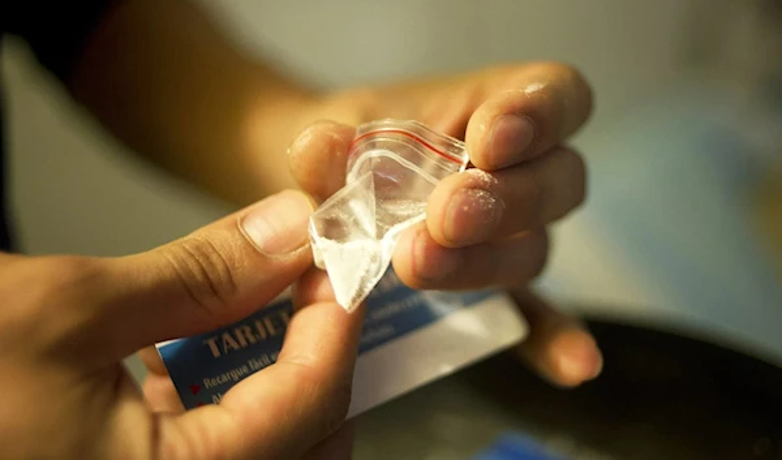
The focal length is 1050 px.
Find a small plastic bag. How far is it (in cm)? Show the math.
Pixel: (379, 202)
Edges: (331, 284), (425, 127)
Span in the image = sqrt((425 - 331)^2 + (284 - 127)^2) = 183 px
True span: about 3.8 cm
Depth = focal length * true span / span in the image = 1050 * 3.8 / 183 = 21.8 cm
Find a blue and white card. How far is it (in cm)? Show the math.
Pixel: (382, 353)
Edges: (166, 366), (525, 325)
Span in the image = sqrt((525 - 166)^2 + (366 - 325)^2) = 361 px
True span: about 8.4 cm
Depth = focal length * true span / span in the image = 1050 * 8.4 / 361 = 24.4 cm
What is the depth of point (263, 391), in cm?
20.0
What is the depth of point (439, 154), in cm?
22.5
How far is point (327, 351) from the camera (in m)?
0.21
